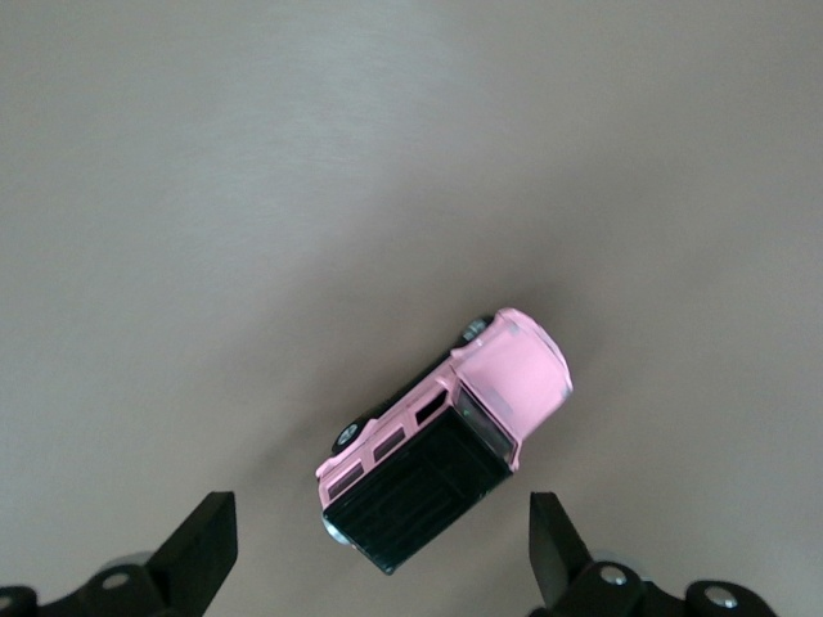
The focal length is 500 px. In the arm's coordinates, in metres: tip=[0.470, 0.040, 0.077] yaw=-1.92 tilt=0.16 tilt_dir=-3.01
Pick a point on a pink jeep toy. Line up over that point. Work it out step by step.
Pink jeep toy: pixel (444, 444)
Going straight down, the gripper lands at: (381, 421)
Error right in the image ≈ 0.025 m
Error up in the image ≈ -0.001 m
Image right, in the arm's axes = (cos(yaw), sin(yaw)) = (cos(-1.92), sin(-1.92)) = (-0.342, -0.940)
Image up, in the arm's axes = (-sin(yaw), cos(yaw)) = (0.940, -0.342)
Move = error right × image right + error up × image up = 0.025 × (-0.342, -0.940) + (-0.001) × (0.940, -0.342) = (-0.009, -0.023) m
Target = tip + move = (0.470, 0.040) + (-0.009, -0.023) = (0.461, 0.017) m
Length of the move = √((-0.009)² + (-0.023)²) = 0.025 m
Lined up to begin with (within 0.02 m)? 0.025 ≥ 0.02, so no
